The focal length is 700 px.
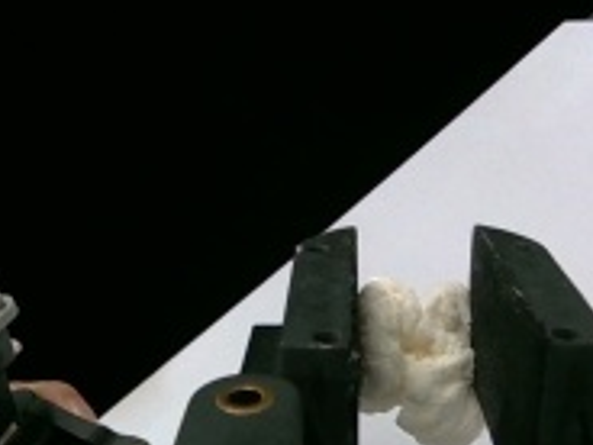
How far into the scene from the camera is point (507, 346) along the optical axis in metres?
0.082

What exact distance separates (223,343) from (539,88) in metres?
0.301

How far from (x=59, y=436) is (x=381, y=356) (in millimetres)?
191

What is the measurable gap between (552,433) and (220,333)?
0.468 m

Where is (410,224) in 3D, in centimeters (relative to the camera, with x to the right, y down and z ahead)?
(8.0, 0.1, 47.8)

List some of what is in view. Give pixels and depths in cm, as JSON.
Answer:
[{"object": "white marshmallow", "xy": [417, 362], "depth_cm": 9.1}]

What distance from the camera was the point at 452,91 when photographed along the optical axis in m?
1.341

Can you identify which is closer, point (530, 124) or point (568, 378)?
point (568, 378)

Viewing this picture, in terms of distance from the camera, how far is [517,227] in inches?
15.74

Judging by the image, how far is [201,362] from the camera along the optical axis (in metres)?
0.512

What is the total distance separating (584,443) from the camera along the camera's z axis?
71 mm

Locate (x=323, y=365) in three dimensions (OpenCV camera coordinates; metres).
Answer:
(0.003, 0.015, 0.074)

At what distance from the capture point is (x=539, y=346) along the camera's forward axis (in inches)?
2.87

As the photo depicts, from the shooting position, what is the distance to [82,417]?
0.832ft

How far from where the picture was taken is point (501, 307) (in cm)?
8.6

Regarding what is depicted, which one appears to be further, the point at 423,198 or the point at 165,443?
the point at 423,198

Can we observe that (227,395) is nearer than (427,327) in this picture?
Yes
